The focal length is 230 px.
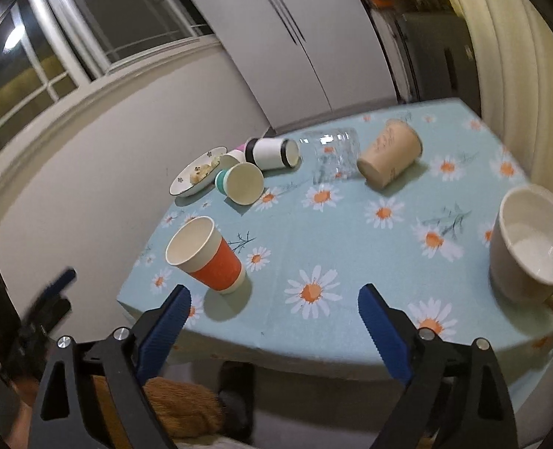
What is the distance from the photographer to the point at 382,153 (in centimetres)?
26.0

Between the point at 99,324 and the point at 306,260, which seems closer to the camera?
the point at 306,260

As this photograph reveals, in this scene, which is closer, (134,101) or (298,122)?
(134,101)

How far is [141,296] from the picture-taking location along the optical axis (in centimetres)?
38.4

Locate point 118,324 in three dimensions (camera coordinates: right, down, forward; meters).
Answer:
(-0.561, 0.355, 0.608)

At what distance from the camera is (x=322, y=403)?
449 mm

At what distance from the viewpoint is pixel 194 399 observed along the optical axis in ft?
1.134

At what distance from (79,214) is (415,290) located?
2.852ft

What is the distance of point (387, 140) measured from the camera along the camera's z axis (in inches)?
10.30

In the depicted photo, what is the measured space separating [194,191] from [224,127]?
0.880 meters

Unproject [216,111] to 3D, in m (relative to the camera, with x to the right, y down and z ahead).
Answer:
(-0.352, -0.671, 1.203)

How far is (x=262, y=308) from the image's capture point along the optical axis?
10.06 inches

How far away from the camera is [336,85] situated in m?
1.320

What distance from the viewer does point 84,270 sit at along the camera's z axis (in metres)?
0.536

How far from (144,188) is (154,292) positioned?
1.883 feet

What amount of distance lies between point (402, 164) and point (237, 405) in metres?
0.656

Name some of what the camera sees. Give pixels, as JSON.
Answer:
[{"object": "white mug", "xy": [532, 246]}]

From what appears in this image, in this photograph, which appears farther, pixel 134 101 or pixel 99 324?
pixel 134 101
